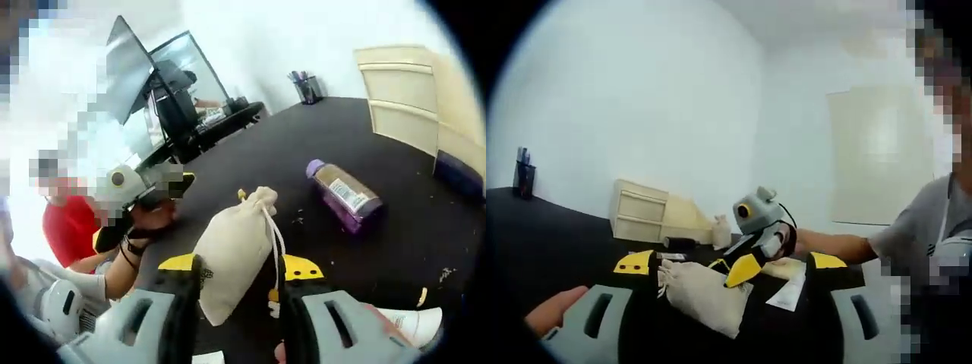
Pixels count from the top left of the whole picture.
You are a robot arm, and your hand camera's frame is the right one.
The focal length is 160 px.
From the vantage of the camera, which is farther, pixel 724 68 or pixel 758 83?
pixel 758 83

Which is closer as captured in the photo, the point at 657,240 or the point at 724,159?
the point at 657,240

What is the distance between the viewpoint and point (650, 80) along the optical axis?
52.7 cm

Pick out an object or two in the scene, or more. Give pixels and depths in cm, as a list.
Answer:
- cream drawer cabinet (640, 212): 35.6 cm

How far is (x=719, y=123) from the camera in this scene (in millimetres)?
832

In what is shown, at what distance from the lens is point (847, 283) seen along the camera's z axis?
5.8cm

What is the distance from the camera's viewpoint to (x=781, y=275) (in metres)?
0.285

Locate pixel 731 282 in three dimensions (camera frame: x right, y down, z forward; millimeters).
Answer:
(-1, 117, 162)

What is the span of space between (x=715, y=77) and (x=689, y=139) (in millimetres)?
433

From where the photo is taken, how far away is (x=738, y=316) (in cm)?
12.8

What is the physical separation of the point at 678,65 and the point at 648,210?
0.705 metres

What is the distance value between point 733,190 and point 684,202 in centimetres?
33.2

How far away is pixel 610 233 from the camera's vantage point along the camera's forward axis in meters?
0.318

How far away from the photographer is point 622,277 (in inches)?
2.40

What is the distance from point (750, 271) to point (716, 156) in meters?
0.693

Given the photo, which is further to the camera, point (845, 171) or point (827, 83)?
point (827, 83)

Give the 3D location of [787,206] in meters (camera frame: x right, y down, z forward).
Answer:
(0.291, 0.124, 0.813)

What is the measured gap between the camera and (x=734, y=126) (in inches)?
36.09
